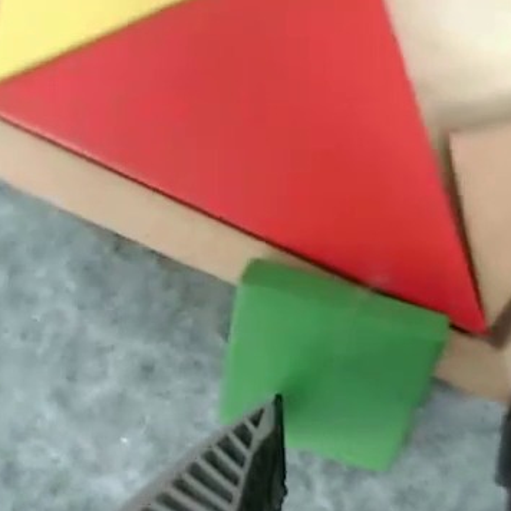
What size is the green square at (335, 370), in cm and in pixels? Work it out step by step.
True size ≈ 3.4 cm
Edges: (231, 334), (421, 400)
Size in the image = √((421 − 231)² + (400 − 334)²) = 201 px
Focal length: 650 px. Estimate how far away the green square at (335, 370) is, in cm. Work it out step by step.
Distance = focal length × true size ÷ size in the image = 650 × 3.4 ÷ 201 = 11.0 cm
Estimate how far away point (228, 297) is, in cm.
11.7
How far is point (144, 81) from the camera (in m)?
0.101
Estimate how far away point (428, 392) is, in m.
0.118
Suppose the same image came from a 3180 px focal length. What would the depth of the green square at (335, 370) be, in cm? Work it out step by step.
Distance = focal length × true size ÷ size in the image = 3180 × 3.4 ÷ 201 = 53.8 cm
